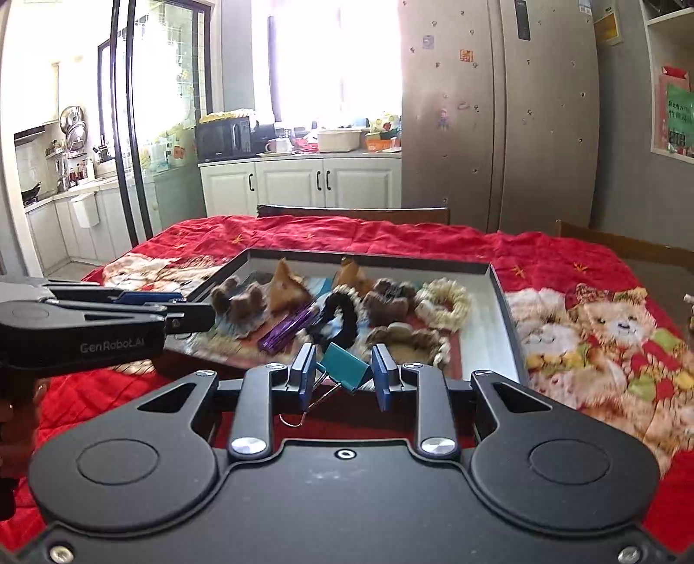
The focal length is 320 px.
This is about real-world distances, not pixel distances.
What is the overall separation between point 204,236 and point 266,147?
1.58m

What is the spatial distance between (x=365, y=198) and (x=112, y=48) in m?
1.79

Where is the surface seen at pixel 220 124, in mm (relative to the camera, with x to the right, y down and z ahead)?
(-796, -952, 1817)

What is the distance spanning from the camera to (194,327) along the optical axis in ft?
0.59

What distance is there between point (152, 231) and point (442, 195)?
1.79 meters

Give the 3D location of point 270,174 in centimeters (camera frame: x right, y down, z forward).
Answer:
(-45.5, -60.0, 187.1)

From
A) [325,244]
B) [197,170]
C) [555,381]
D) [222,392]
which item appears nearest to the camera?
[222,392]

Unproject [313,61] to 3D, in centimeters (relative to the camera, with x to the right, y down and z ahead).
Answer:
(-22.0, -149.7, 193.7)

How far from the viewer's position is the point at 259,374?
0.285ft

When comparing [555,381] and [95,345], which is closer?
[95,345]

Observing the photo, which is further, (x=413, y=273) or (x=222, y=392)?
(x=413, y=273)

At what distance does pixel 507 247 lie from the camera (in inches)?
19.02

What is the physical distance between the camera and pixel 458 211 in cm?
133.3

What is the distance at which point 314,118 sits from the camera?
2.09 metres

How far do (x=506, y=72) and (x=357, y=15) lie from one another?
4.245 ft

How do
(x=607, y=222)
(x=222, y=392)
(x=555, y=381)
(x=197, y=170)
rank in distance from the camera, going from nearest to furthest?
(x=222, y=392) → (x=555, y=381) → (x=607, y=222) → (x=197, y=170)

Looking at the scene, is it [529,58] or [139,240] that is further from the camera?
[139,240]

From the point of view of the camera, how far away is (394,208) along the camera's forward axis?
1764 millimetres

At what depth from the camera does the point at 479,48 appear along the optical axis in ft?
3.29

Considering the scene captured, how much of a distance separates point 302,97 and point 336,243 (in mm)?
1989

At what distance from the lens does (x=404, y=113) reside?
121.6 centimetres

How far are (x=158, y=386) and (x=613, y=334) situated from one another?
475 mm

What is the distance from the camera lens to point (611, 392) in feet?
0.66
